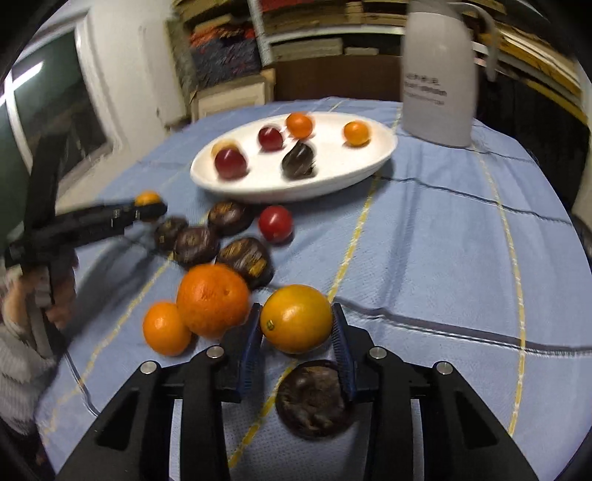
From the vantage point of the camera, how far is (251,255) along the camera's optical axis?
155mm

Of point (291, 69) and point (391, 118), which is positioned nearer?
point (391, 118)

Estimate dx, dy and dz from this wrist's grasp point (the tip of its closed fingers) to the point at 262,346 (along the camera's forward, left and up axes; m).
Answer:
(0.001, 0.023, -0.021)

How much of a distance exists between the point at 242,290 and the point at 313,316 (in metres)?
0.047

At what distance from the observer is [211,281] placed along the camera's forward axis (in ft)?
0.395

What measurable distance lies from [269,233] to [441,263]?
0.444ft

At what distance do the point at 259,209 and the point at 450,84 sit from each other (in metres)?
0.334

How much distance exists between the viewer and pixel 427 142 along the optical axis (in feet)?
0.972

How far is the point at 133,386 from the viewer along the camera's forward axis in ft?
0.172

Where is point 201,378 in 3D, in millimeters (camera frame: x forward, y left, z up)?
(62, 32, -42)

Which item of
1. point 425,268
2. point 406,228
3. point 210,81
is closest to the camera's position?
point 425,268

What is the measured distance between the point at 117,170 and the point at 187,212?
1278mm

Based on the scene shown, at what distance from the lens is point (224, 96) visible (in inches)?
43.15

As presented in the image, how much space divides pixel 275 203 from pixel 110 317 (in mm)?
203

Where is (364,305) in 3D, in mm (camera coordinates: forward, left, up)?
(139, -43, -34)

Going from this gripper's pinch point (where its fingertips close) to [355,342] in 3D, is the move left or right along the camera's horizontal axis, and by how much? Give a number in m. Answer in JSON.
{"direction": "right", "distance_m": 0.023}

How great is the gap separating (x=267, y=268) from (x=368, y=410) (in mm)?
111

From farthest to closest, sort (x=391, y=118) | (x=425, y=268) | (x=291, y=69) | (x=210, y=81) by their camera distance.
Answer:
(x=210, y=81)
(x=291, y=69)
(x=391, y=118)
(x=425, y=268)

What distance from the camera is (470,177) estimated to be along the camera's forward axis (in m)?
0.217

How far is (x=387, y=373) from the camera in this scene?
66 millimetres

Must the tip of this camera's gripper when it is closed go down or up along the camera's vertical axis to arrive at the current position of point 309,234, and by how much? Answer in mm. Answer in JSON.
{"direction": "up", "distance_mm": 52}

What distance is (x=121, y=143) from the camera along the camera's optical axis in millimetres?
939

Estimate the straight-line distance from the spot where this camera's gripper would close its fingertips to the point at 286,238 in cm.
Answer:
7.2

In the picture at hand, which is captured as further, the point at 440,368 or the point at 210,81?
the point at 210,81

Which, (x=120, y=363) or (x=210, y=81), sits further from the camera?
(x=210, y=81)

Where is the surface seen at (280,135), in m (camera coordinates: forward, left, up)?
(0.283, 0.024, 0.161)

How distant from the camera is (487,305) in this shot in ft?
0.385
